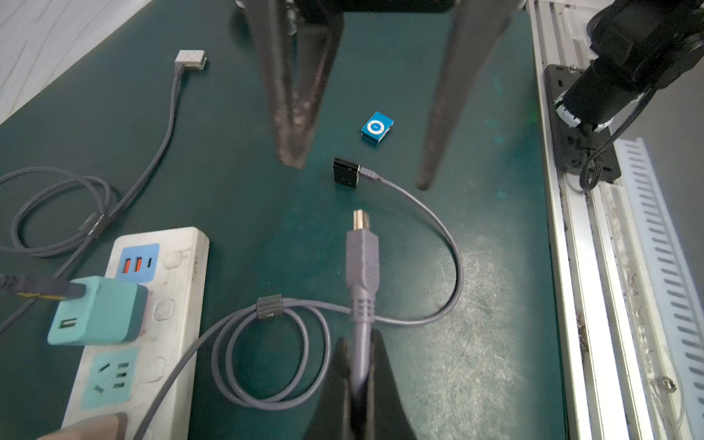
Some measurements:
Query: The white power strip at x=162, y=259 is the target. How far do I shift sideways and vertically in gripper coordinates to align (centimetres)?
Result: 17.1 cm left; 5.1 cm down
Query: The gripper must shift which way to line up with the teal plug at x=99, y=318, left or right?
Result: left
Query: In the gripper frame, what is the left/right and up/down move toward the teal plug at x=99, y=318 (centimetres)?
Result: 17.1 cm left; 4.9 cm down
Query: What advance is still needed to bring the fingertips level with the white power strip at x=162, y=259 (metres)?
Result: 0.123 m
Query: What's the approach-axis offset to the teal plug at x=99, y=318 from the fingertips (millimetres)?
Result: 58 mm
